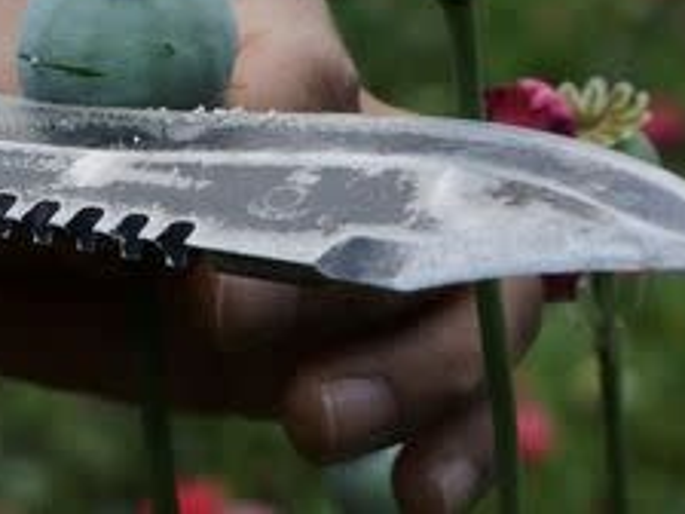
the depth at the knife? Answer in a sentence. The distance from the camera to the knife is 790 mm.
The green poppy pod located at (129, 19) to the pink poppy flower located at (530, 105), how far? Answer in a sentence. The distance separating the green poppy pod located at (129, 19) and the pink poppy flower located at (530, 105) is roughly 112 mm.
